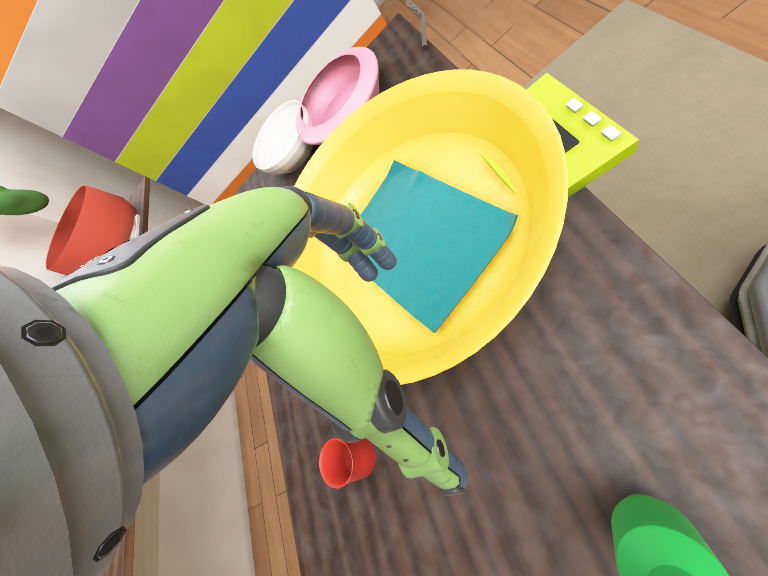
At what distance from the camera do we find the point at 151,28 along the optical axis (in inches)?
64.48

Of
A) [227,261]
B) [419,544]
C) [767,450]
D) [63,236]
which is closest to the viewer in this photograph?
[227,261]

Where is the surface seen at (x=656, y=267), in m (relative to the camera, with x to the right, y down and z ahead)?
(0.442, -0.033, 0.500)

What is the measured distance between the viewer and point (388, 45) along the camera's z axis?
104.9 centimetres

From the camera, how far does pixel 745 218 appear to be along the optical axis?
3.245 ft

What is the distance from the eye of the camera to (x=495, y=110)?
606 millimetres

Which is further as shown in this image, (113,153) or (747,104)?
(113,153)

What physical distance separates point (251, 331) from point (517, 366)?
0.591 m

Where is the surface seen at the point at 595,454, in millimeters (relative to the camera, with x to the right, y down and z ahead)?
(330, 260, 481)

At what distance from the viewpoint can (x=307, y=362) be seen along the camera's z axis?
0.082 meters

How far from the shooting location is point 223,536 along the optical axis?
167.1cm

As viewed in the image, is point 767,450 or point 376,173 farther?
point 376,173

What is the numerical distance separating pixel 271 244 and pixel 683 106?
1719mm

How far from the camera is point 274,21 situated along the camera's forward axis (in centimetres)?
179.0

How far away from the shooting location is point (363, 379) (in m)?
0.093

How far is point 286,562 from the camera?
5.244 feet

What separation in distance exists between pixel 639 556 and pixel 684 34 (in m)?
1.828

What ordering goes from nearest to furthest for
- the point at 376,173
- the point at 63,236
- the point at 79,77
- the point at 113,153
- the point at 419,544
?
the point at 419,544 → the point at 376,173 → the point at 63,236 → the point at 79,77 → the point at 113,153

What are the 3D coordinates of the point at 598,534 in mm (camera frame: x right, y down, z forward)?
(317, 365, 455)

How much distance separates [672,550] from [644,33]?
6.120 ft

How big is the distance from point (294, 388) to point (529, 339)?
0.574m

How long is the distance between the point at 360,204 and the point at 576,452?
0.750 meters

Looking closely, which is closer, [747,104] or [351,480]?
[351,480]
